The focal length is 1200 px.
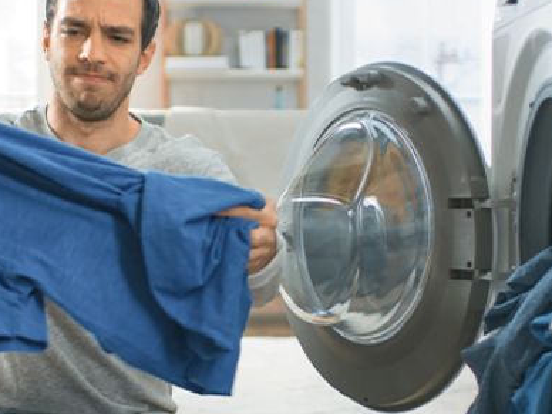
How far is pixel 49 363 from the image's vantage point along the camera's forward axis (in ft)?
5.16

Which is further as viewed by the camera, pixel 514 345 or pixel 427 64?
pixel 427 64

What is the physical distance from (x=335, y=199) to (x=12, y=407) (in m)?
0.51

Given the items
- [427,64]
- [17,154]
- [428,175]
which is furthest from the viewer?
[427,64]

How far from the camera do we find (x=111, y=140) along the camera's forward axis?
1.67m

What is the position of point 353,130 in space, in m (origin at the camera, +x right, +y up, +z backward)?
(0.11, 0.11, -1.65)

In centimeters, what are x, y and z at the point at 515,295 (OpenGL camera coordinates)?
(26, -10, -131)

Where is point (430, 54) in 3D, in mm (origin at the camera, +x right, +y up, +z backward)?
(697, 687, -5429)

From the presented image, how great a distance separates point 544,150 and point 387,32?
433 cm

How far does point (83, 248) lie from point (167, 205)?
0.10m

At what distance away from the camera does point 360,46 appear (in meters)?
5.72

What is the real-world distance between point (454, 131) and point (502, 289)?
218 millimetres

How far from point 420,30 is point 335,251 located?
4.01 metres

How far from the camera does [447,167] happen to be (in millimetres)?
1472

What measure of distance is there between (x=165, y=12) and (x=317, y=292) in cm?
449

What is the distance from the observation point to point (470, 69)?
534 centimetres

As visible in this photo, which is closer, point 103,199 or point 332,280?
point 103,199

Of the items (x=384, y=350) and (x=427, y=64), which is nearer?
(x=384, y=350)

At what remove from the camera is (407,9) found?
5.51 meters

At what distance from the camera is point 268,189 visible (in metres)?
3.80

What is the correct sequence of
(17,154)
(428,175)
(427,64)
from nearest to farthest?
1. (17,154)
2. (428,175)
3. (427,64)

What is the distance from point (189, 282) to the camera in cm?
116

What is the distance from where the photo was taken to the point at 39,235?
3.85 ft
